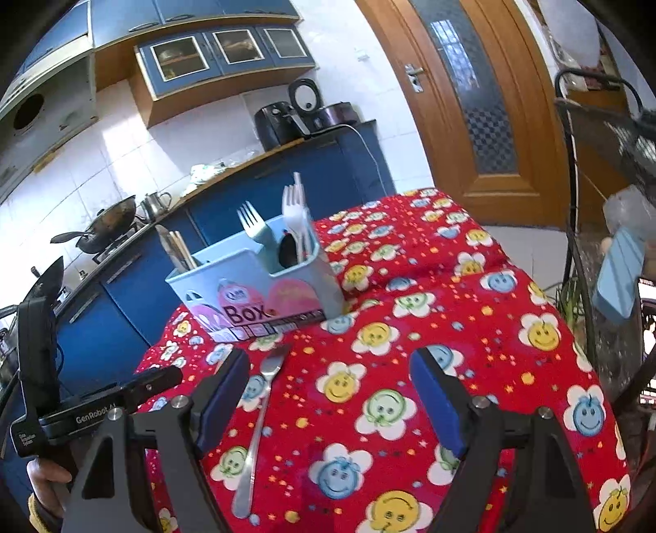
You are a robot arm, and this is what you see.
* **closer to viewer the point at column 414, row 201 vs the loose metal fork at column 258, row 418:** The loose metal fork at column 258, row 418
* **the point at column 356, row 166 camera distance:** 50.3in
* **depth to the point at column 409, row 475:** 4.2in
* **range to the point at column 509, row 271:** 7.8in
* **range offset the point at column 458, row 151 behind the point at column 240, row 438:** 37.4in
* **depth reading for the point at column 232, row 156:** 49.4in
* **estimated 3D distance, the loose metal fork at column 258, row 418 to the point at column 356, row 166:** 53.3in
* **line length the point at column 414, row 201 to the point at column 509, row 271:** 10.8in
